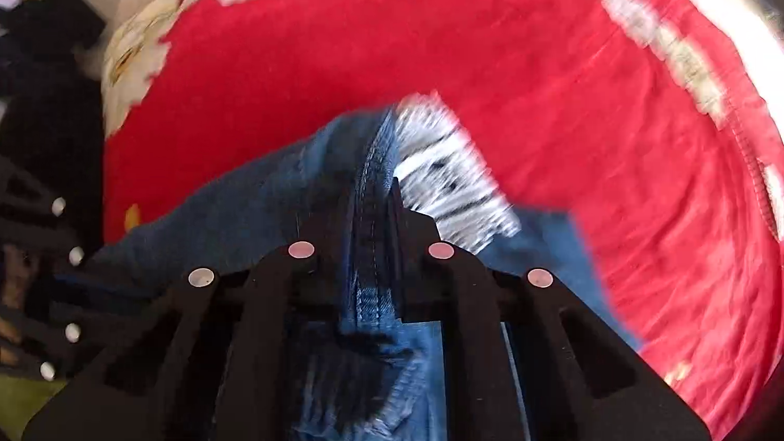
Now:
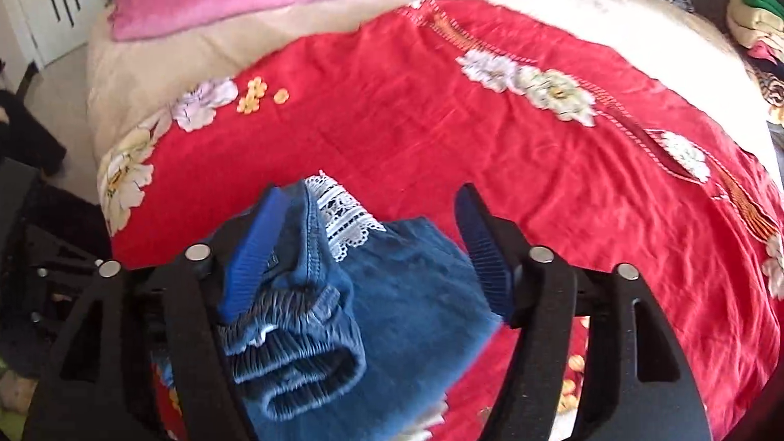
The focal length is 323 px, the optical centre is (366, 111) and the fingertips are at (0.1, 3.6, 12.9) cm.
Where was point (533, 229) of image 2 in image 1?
[666, 250]
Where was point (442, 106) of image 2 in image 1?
[587, 40]
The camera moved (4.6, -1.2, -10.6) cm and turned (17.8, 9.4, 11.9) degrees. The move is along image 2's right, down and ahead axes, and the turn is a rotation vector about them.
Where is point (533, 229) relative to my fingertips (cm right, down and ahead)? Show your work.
Match in image 1: (666, 250)
Lens distortion: too large to triangulate
Depth by eye ≈ 23.4 cm
Right of the camera ≈ 14.2 cm
Down from the camera ≈ 10.0 cm
From the fingertips = (right, down, depth) − fingertips = (14.2, 10.0, 23.4) − (0.1, 3.6, 12.9) = (14.1, 6.4, 10.5) cm
Between the fingers? no
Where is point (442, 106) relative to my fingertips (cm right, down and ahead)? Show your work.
Match in image 1: (587, 40)
Lens distortion: too large to triangulate
Depth by eye ≈ 35.0 cm
Right of the camera ≈ 8.4 cm
Down from the camera ≈ -0.5 cm
From the fingertips = (right, down, depth) − fingertips = (8.4, -0.5, 35.0) − (0.1, 3.6, 12.9) = (8.3, -4.1, 22.1) cm
Between the fingers? no
